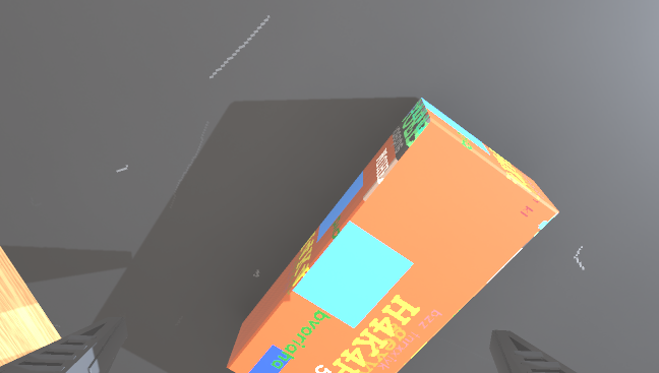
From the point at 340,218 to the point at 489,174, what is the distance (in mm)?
51

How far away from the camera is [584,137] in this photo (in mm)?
171

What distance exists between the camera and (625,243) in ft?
0.608

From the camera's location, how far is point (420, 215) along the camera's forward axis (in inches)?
6.16

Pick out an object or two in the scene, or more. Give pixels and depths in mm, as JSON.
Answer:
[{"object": "box", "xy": [388, 267], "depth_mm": 165}]

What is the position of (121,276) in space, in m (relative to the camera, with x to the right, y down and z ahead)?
(-0.086, 0.038, 0.207)

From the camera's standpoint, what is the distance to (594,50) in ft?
0.524

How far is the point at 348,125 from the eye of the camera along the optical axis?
17.5cm

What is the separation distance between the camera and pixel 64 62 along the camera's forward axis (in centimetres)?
17.4

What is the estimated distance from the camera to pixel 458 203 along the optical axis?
6.06 inches

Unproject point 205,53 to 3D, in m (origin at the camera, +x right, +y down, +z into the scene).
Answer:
(-0.042, -0.045, 0.169)

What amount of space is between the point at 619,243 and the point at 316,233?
0.114 meters

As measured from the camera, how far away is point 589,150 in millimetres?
173
